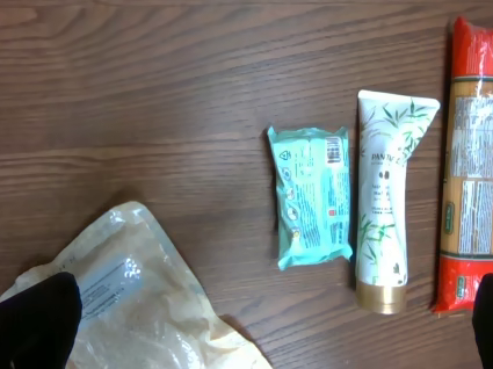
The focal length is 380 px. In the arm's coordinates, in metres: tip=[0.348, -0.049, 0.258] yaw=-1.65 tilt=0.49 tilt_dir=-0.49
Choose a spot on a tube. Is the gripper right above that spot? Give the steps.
Tube: at (397, 115)
Where the gripper would land: (210, 193)
Error right in the picture: about 0.173 m
Error up in the picture: about 0.076 m
Picture right, in the arm's axes = (cos(yaw), sin(yaw)) = (cos(-1.65), sin(-1.65)) = (-0.079, -0.997)
Picture up, in the arm's axes = (-sin(yaw), cos(yaw)) = (0.997, -0.079)
Move = error right * picture right + error up * picture up = 0.173 * (-0.079, -0.997) + 0.076 * (0.997, -0.079) = (0.062, -0.178) m
Target = tip + move = (0.348, -0.049) + (0.062, -0.178) = (0.410, -0.227) m
Distance to move = sqrt(0.062^2 + (-0.178)^2) = 0.188 m
Lined up (within 0.02 m)? 0.188 >= 0.02, so no
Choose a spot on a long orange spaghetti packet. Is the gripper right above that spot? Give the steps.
Long orange spaghetti packet: at (490, 50)
Where the gripper would land: (210, 193)
Error right in the picture: about 0.269 m
Error up in the picture: about 0.143 m
Picture right, in the arm's axes = (cos(yaw), sin(yaw)) = (cos(-1.65), sin(-1.65)) = (-0.079, -0.997)
Picture up, in the arm's axes = (-sin(yaw), cos(yaw)) = (0.997, -0.079)
Move = error right * picture right + error up * picture up = 0.269 * (-0.079, -0.997) + 0.143 * (0.997, -0.079) = (0.121, -0.279) m
Target = tip + move = (0.348, -0.049) + (0.121, -0.279) = (0.469, -0.328) m
Distance to move = sqrt(0.121^2 + (-0.279)^2) = 0.304 m
Lined up (within 0.02 m)? 0.304 >= 0.02, so no
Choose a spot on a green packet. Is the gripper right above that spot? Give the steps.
Green packet: at (309, 149)
Where the gripper would land: (210, 193)
Error right in the picture: about 0.088 m
Error up in the picture: about 0.042 m
Picture right, in the arm's axes = (cos(yaw), sin(yaw)) = (cos(-1.65), sin(-1.65)) = (-0.079, -0.997)
Picture up, in the arm's axes = (-sin(yaw), cos(yaw)) = (0.997, -0.079)
Move = error right * picture right + error up * picture up = 0.088 * (-0.079, -0.997) + 0.042 * (0.997, -0.079) = (0.035, -0.091) m
Target = tip + move = (0.348, -0.049) + (0.035, -0.091) = (0.383, -0.140) m
Distance to move = sqrt(0.035^2 + (-0.091)^2) = 0.097 m
Lined up (within 0.02 m)? 0.097 >= 0.02, so no
